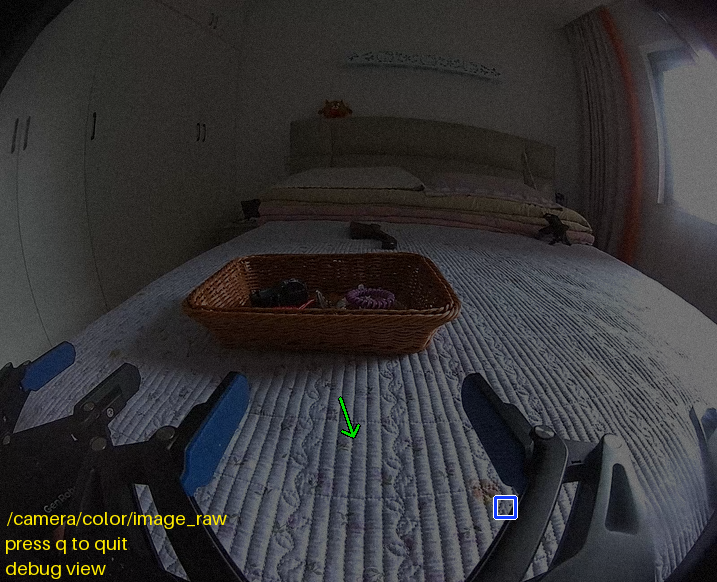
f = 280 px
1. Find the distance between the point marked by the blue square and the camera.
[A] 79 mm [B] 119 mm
[B] 119 mm
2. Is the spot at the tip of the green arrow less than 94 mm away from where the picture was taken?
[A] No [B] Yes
[A] No
